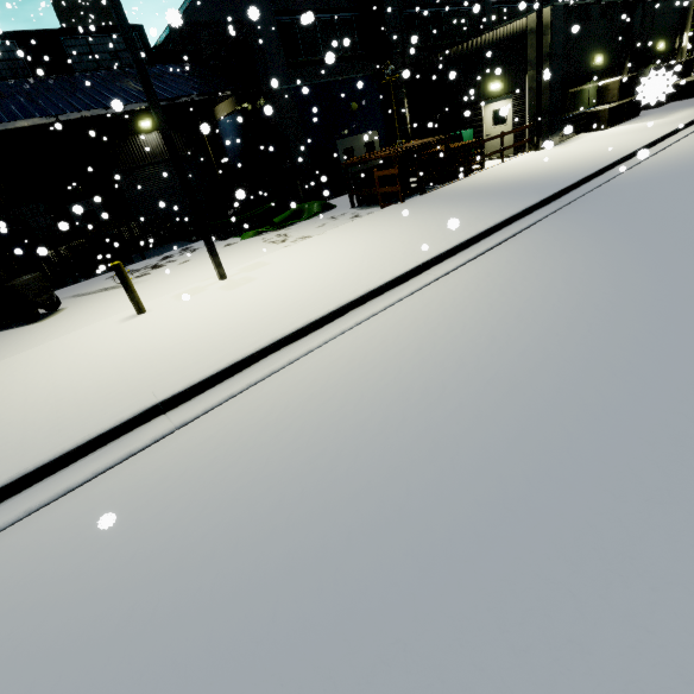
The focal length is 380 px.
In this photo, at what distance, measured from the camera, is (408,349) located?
498 centimetres

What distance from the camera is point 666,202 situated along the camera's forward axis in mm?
7863

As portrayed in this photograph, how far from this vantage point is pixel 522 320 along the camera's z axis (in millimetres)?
5003

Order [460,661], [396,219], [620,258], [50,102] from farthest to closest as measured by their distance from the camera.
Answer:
1. [50,102]
2. [396,219]
3. [620,258]
4. [460,661]

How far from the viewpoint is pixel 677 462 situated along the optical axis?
2.77m

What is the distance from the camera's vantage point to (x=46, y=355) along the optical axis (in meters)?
7.37

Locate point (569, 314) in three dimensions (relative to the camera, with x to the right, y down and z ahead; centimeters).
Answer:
(283, -42, 488)

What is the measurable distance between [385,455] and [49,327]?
10.5 m

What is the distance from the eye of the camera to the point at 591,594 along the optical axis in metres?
2.17

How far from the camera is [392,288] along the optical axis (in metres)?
6.83

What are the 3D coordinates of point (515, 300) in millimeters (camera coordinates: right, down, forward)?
(2433, -680, 5547)

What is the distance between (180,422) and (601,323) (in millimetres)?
5166

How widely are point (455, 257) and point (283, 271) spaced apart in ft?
12.7

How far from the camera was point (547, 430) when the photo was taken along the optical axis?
10.8 feet

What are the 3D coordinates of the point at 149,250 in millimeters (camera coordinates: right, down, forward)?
(-9925, -4862, 18956)

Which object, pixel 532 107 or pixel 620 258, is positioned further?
pixel 532 107

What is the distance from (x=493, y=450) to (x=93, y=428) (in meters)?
4.40

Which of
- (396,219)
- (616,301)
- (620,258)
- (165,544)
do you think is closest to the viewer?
(165,544)

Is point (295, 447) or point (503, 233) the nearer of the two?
point (295, 447)

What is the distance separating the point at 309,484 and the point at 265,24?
19556 millimetres

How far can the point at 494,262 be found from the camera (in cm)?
710

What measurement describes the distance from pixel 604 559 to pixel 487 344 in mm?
2711

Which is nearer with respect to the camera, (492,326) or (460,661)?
(460,661)
